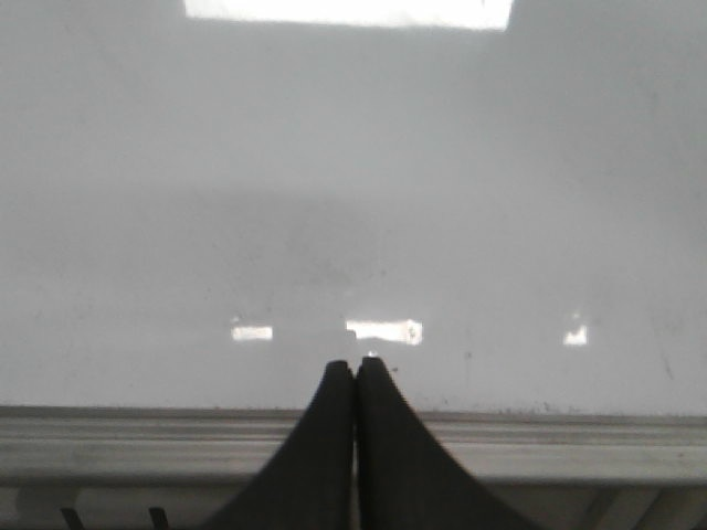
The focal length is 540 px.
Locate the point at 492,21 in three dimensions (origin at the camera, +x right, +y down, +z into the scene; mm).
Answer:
(42, -73, 171)

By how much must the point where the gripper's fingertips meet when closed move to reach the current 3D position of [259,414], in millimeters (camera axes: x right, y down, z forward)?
(-29, 15, 40)

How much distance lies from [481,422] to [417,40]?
0.388 ft

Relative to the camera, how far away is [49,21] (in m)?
0.16

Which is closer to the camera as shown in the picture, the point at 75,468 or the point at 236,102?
the point at 75,468

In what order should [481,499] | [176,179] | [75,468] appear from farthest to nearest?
[176,179] > [75,468] > [481,499]

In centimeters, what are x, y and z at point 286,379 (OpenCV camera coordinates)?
(-2.1, 3.7, 16.1)

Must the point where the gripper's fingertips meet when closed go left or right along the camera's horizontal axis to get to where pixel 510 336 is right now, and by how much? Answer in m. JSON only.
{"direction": "right", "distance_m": 0.047}

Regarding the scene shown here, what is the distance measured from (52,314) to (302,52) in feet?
0.35

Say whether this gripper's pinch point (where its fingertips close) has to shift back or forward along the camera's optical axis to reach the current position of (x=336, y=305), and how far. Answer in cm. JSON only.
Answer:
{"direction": "forward", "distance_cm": 4.7}

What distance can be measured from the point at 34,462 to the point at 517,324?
0.14 meters

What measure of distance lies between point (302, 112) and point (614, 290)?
0.11 meters

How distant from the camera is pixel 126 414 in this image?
153 mm

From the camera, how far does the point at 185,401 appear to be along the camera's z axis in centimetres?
15.8

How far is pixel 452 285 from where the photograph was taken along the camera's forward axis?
16.7cm

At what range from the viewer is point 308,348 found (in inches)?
6.40

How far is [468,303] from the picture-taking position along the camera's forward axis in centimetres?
16.7

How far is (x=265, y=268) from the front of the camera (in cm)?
16.3

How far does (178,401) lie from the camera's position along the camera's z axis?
15.8 centimetres

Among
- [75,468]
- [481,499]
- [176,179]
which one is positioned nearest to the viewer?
[481,499]

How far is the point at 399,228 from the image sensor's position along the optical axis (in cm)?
16.7

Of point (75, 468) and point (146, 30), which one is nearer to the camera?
point (75, 468)

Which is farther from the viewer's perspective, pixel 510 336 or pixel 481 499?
pixel 510 336

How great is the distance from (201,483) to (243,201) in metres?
0.08

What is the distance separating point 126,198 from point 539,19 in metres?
0.14

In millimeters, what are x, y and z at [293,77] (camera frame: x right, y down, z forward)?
(-20, -54, 166)

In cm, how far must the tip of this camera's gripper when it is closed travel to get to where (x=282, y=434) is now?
4.5
